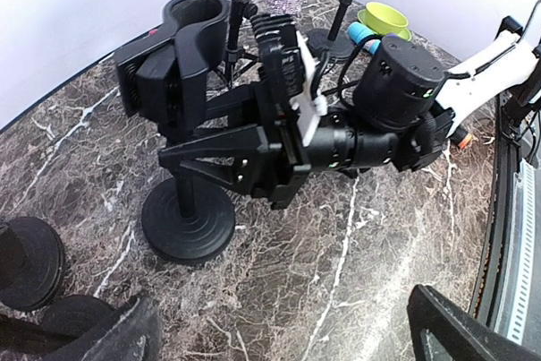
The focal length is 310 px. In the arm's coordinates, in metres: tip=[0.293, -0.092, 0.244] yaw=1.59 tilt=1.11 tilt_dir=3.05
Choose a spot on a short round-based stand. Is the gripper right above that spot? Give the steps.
Short round-based stand: at (188, 222)
Going straight down, the gripper lands at: (240, 341)
Offset right in the picture: about -0.064 m
Offset up in the picture: about 0.121 m
Picture right, in the arm's axes = (cos(yaw), sin(yaw)) = (cos(1.59), sin(1.59)) = (-0.019, 1.000)
Picture up, in the arm's axes = (-sin(yaw), cos(yaw)) = (-1.000, -0.019)
Move = offset right * picture right + offset up * picture up = -0.064 * (-0.019, 1.000) + 0.121 * (-1.000, -0.019) = (-0.120, -0.066) m
New position = tip + move = (0.293, -0.092) + (-0.120, -0.066) = (0.173, -0.158) m
Distance to move = sqrt((-0.120)^2 + (-0.066)^2) = 0.137 m
Lined up (within 0.02 m)? 0.137 >= 0.02, so no
